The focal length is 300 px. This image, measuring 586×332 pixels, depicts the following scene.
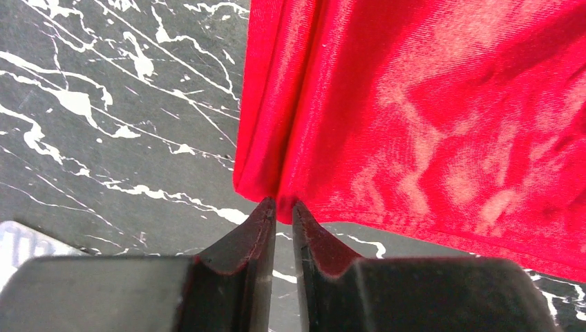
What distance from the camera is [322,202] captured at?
156 millimetres

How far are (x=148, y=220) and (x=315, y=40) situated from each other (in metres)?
0.153

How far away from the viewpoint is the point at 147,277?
32mm

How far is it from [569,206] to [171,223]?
0.223 metres

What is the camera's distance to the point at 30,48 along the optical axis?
0.146 m

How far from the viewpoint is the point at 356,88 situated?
12.7 cm

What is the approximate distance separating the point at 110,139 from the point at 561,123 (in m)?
0.224

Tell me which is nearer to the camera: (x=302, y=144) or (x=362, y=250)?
(x=302, y=144)

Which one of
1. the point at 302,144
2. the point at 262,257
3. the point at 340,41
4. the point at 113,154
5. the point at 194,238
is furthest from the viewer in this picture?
the point at 194,238

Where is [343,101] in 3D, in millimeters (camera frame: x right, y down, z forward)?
(24, -29, 128)

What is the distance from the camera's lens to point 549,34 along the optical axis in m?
0.112

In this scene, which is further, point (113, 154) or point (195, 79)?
point (113, 154)

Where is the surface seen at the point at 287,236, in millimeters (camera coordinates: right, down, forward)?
(0, 42, 187)

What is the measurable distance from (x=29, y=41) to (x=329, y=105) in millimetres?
149

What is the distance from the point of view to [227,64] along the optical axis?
0.452 ft

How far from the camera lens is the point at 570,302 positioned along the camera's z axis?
0.186 meters

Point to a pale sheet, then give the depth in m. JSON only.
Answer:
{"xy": [16, 242], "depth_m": 0.212}

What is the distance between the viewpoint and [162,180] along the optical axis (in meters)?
0.177
